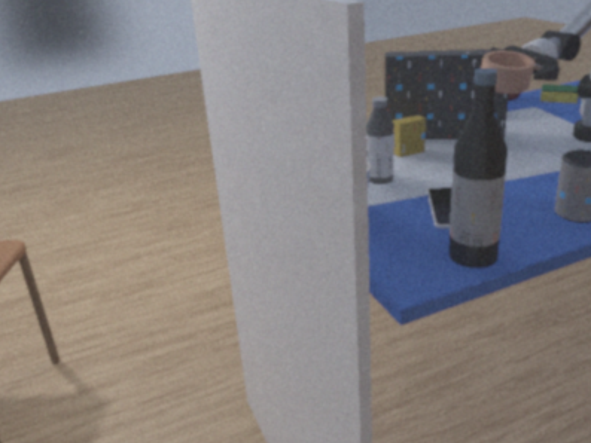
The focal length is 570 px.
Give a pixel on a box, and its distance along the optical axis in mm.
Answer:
[410,136], 1277 mm

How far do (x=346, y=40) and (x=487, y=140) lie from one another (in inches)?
11.94

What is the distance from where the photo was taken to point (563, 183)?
0.979m

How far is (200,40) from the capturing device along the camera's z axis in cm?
120.8

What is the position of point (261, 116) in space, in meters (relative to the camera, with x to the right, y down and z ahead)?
(-0.057, -0.174, 0.944)

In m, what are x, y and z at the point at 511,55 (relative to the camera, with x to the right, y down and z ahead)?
(0.416, -0.320, 1.083)

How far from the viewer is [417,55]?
1.288 m

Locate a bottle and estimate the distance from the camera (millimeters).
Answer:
(380, 143), 1134 millimeters

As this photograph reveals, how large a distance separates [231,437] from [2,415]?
71.4 cm

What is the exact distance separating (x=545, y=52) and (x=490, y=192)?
1.440 feet

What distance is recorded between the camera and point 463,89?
130.4cm

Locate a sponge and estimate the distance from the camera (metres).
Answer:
(558, 94), 1.541 metres

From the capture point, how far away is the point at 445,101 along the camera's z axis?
1.325 m

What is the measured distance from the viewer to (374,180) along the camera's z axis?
117.8 centimetres

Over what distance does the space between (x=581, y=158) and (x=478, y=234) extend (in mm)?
262

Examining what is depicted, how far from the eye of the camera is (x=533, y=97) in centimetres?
161.0

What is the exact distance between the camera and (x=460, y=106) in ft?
4.344
